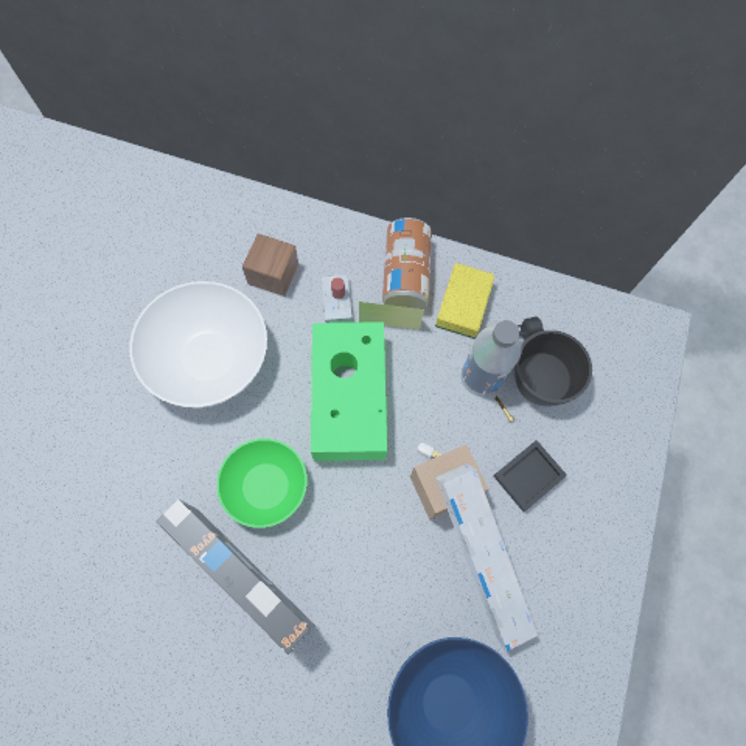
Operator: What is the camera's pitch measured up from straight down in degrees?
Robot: 19
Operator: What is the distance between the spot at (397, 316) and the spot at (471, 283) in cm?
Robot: 12.1
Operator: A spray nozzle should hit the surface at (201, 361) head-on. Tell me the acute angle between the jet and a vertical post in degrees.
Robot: 0
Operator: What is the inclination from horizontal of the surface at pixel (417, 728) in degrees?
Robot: 37
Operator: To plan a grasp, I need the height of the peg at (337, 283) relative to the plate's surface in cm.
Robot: 3.2
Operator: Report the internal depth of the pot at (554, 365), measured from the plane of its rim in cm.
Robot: 5.2
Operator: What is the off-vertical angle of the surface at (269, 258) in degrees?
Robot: 90
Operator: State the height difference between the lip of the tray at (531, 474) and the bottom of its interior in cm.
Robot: 0.8
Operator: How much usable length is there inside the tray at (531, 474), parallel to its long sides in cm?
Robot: 6.2
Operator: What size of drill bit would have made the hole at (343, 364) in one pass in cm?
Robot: 3.7
